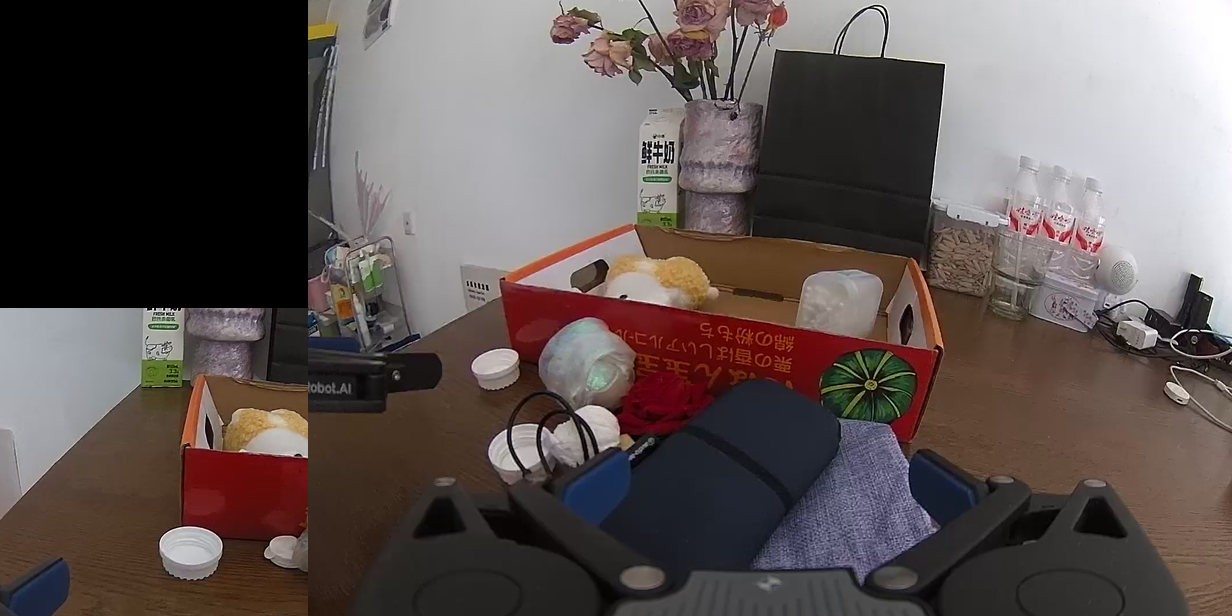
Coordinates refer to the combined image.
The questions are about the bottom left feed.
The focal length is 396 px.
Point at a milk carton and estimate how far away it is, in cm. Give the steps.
Position in the image: (165, 321)
Endpoints: (143, 320), (184, 322)
Apparent size = √((184 - 143)² + (322 - 320)²) = 41 px
True size ≈ 7.0 cm
Distance from the camera = focal length · true size / apparent size = 396 · 7.0 / 41 = 67.6 cm
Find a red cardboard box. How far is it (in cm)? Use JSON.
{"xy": [269, 492], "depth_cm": 26.5}
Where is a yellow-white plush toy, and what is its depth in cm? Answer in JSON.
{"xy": [273, 435], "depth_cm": 34.1}
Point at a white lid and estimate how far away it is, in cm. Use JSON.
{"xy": [191, 551], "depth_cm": 25.0}
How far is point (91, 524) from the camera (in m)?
0.300
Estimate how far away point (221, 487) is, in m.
0.267
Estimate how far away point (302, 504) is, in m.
0.268
